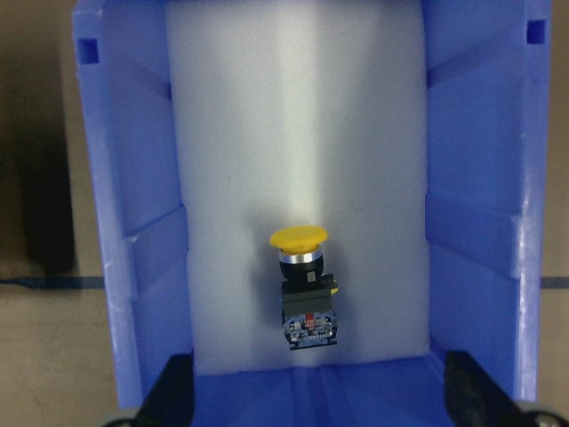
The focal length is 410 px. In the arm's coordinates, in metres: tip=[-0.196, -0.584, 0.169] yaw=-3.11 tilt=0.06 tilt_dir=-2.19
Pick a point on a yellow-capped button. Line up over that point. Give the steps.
Yellow-capped button: pixel (302, 286)
Going straight down, the gripper lands at: (299, 293)
Gap right in the picture ≈ 0.002 m
Gap up in the picture ≈ 0.004 m
Picture right, in the arm's axes = (cos(yaw), sin(yaw)) = (cos(-3.11), sin(-3.11)) = (-1.000, -0.032)
Picture up, in the arm's axes = (-sin(yaw), cos(yaw)) = (0.032, -1.000)
Move = gap right × picture right + gap up × picture up = 0.002 × (-1.000, -0.032) + 0.004 × (0.032, -1.000) = (-0.002, -0.004) m
New position = tip + move = (-0.196, -0.584) + (-0.002, -0.004) = (-0.198, -0.588) m
Length of the move = √((-0.002)² + (-0.004)²) = 0.004 m
Already lined up (within 0.02 m)? 0.004 < 0.02, so yes
